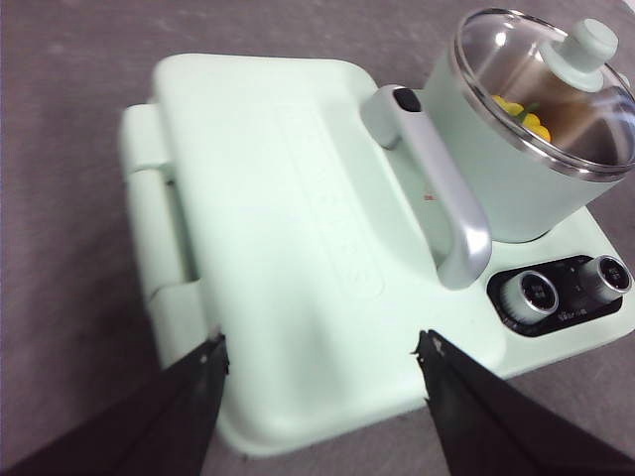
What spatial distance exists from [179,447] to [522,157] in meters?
0.26

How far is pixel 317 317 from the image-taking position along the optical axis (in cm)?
23.1

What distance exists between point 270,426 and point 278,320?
4.9 centimetres

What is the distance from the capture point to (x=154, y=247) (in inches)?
9.55

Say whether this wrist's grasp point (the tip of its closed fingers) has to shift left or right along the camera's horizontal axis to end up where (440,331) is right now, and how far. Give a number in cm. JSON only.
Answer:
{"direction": "right", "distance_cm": 6.2}

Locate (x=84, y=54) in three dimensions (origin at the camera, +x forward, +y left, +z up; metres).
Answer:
(0.391, 0.207, 0.159)

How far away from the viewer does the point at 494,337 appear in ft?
0.84

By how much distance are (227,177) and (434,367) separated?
0.19 m

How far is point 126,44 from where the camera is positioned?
1.351 ft

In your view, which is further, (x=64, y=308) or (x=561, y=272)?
(x=561, y=272)

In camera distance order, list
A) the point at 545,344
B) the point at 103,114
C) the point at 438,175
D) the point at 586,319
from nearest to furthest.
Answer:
the point at 438,175 < the point at 545,344 < the point at 586,319 < the point at 103,114

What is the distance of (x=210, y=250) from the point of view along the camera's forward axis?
236 millimetres

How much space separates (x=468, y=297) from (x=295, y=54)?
339mm

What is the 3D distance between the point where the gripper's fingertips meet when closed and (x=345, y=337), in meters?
0.11

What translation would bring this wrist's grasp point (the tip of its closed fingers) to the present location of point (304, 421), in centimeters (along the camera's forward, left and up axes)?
(8.3, 1.1, -5.4)

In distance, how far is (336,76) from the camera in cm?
34.1

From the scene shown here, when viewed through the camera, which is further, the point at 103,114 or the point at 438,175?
the point at 103,114

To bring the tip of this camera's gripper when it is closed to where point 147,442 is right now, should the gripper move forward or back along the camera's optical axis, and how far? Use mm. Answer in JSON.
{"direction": "back", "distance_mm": 45}

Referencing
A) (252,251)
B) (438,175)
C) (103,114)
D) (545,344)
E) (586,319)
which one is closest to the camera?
(252,251)

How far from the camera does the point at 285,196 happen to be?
0.27 m

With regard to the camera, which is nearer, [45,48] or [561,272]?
[561,272]

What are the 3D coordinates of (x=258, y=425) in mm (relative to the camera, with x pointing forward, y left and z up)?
(201, 30, -84)

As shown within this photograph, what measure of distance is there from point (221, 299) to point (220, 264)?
0.77 inches

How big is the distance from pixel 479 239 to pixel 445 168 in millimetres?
48

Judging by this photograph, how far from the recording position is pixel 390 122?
0.29 metres

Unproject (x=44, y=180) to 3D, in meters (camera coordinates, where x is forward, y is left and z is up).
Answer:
(0.319, 0.198, 0.041)

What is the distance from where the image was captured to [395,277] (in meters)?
0.26
